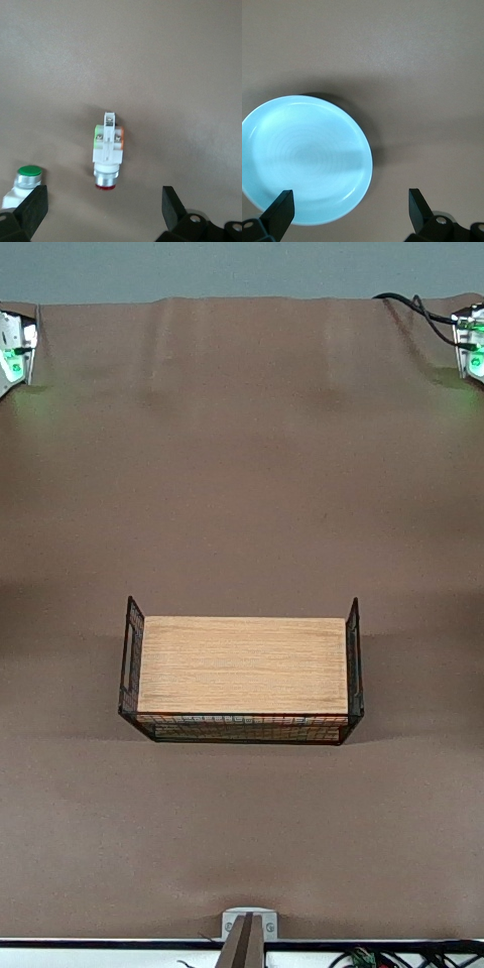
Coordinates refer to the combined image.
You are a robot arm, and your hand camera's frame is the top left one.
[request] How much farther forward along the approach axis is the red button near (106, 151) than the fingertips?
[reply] approx. 1.6 in
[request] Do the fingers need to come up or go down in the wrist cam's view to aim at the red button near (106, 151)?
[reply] up
